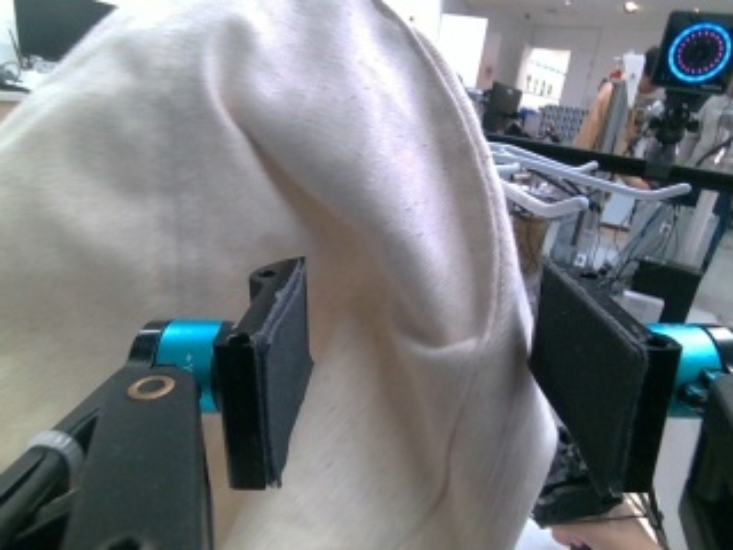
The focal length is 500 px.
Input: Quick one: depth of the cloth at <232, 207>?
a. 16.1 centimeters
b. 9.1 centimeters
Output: a.
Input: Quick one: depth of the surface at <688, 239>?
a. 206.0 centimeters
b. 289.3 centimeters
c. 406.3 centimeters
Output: b.
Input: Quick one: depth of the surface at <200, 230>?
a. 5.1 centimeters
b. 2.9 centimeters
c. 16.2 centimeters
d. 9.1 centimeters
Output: c.
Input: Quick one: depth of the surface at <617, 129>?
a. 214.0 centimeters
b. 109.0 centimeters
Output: a.
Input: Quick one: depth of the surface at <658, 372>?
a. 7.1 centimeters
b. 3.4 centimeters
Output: a.
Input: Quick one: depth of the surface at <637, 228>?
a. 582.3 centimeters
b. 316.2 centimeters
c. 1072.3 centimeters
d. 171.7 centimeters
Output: b.
